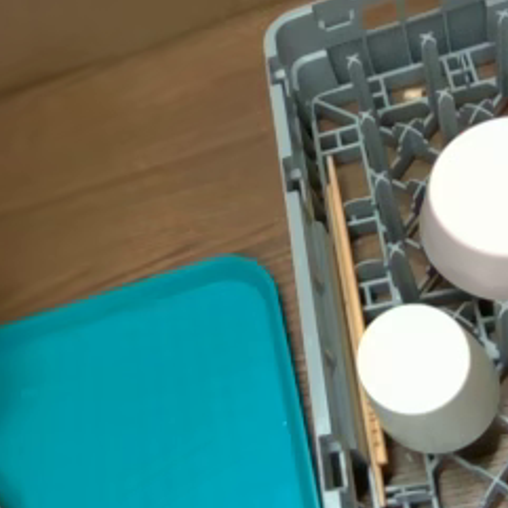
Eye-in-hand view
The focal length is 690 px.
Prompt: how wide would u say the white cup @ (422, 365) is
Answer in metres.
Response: 0.062m

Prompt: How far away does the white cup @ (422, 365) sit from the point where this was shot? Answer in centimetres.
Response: 33.8cm

